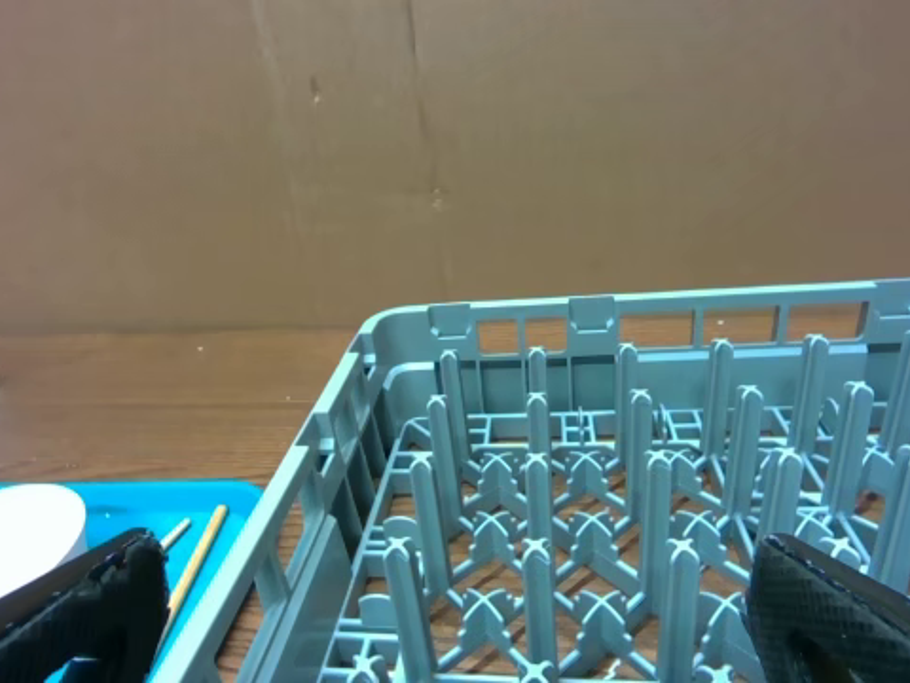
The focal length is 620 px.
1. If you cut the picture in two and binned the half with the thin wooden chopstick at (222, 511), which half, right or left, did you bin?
left
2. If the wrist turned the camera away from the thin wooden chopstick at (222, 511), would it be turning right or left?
right
